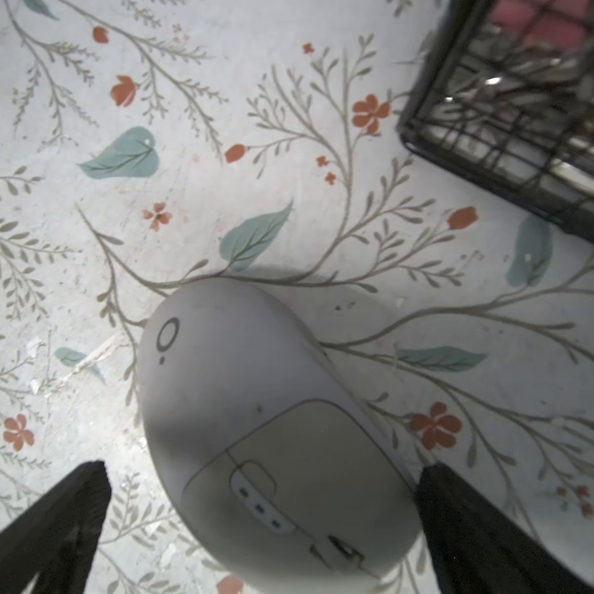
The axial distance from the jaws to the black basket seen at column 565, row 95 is 4.1 cm.
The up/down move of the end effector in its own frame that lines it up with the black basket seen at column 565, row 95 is 9.2 cm up.
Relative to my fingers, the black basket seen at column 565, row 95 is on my right.
